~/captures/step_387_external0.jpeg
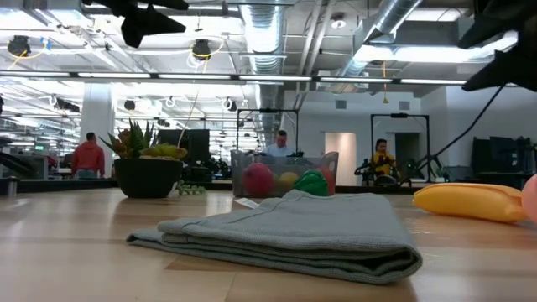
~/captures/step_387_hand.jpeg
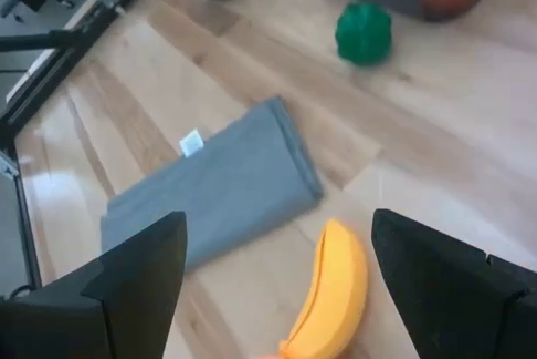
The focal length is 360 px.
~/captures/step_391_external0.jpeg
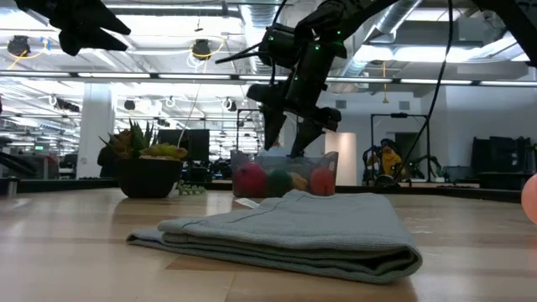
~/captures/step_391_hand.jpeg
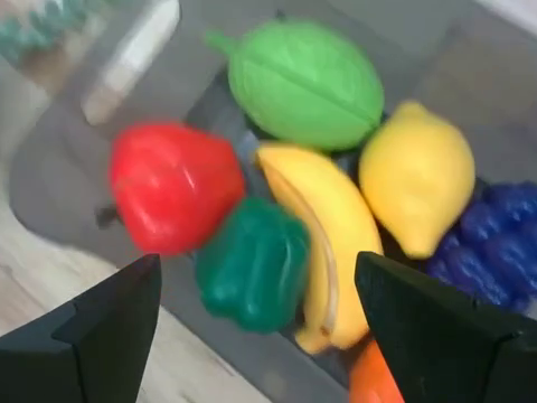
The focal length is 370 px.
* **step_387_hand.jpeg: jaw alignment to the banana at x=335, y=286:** right by 4.4 cm and down by 9.3 cm
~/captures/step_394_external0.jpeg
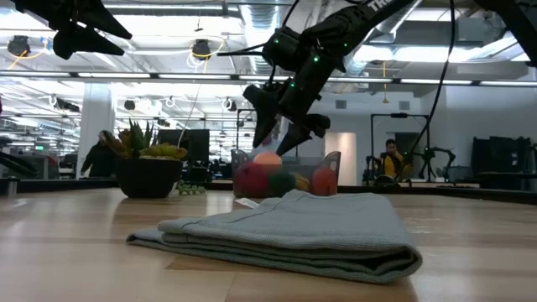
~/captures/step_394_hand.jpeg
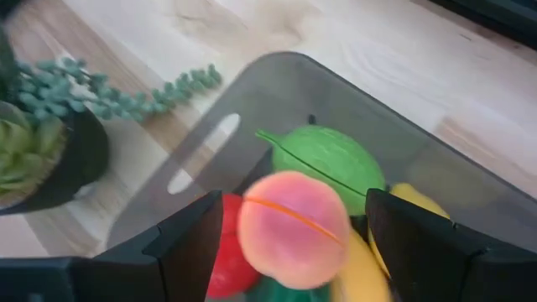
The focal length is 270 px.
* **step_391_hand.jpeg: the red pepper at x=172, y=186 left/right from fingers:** left by 3.1 cm
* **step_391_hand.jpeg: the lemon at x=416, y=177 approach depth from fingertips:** 3.8 cm
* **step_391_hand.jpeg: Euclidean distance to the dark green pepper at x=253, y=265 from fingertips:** 2.9 cm
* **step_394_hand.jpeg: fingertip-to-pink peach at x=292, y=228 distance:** 1.4 cm
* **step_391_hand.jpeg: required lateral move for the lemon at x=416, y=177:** right
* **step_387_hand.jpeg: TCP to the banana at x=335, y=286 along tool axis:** 8.4 cm
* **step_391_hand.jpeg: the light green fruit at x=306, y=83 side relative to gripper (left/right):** right
